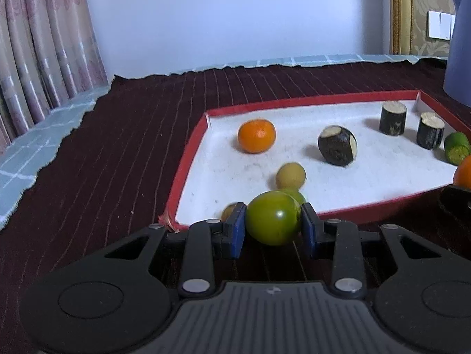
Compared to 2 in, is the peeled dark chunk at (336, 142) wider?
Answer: No
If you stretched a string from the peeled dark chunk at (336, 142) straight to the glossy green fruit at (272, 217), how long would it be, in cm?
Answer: Roughly 14.2 cm in a straight line.
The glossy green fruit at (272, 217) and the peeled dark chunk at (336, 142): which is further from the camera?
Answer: That would be the peeled dark chunk.
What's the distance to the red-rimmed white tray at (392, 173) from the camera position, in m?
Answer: The camera is 0.249 m from the red-rimmed white tray at (392, 173).
